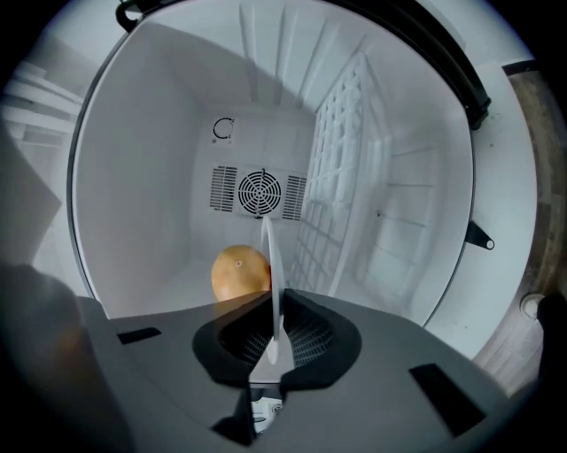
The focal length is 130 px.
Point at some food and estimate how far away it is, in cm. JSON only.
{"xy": [241, 269], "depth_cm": 11.0}
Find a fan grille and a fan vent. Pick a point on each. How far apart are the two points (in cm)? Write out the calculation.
Fan grille: at (259, 189), depth ≈ 24.3 cm
Fan vent: at (223, 183), depth ≈ 24.1 cm
Gap across the image ≈ 7.2 cm
Depth gap = 24.3 - 24.1 = 0.2 cm
Straight-line distance = sqrt(gap across the image^2 + depth gap^2) = sqrt(7.2^2 + 0.2^2) = 7.2 cm
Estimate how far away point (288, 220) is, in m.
0.268
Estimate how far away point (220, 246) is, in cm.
26.8
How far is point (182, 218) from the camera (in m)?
0.220
